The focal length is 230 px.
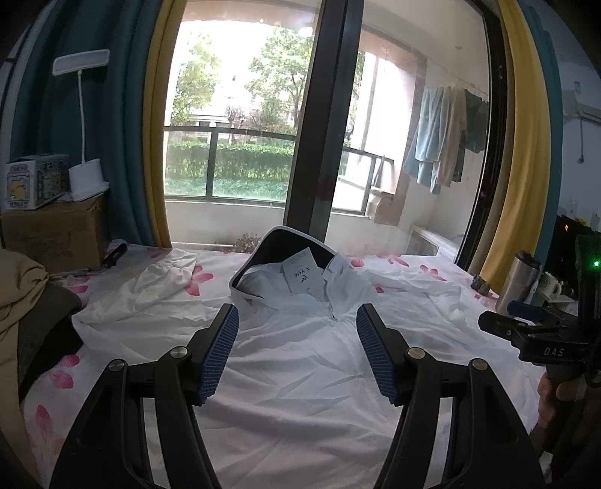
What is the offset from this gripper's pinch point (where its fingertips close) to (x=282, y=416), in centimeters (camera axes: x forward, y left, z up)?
(5.9, 1.5, -13.9)

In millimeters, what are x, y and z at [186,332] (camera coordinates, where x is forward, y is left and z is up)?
(271, 148, -115)

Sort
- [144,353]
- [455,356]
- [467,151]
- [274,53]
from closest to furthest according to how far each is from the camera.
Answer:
[144,353]
[455,356]
[274,53]
[467,151]

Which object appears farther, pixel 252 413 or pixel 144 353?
pixel 144 353

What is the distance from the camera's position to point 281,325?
32.2cm

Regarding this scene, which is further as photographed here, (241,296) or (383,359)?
(241,296)

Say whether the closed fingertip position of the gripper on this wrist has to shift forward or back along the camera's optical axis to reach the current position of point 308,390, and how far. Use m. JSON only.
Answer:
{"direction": "forward", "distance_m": 0.097}

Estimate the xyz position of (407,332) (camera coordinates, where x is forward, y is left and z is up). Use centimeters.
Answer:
(33.2, -18.0, -14.1)

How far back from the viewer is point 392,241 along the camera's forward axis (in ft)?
7.20

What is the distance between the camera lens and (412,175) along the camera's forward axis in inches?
56.53

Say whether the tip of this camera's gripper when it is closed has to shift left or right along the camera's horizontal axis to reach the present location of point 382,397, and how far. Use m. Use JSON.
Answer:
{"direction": "right", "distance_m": 0.101}

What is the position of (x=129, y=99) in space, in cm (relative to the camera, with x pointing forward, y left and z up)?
(28.2, 31.3, 27.4)

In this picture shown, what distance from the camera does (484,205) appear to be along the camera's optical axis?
2.272ft

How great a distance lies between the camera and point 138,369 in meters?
0.06

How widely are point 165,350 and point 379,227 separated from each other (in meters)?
2.13

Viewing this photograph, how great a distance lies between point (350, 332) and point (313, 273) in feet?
0.42

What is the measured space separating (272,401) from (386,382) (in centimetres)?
18.6

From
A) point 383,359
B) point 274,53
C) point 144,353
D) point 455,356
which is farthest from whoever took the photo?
point 274,53

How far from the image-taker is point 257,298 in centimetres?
33.8

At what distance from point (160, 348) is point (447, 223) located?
2.35 meters

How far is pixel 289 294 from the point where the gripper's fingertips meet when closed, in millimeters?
258

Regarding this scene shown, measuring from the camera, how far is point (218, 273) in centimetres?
43.3

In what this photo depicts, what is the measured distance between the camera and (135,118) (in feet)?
1.00

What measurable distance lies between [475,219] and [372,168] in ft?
4.33

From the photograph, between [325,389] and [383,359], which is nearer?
[383,359]

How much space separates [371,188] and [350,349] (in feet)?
6.39

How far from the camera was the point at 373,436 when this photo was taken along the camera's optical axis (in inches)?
6.63
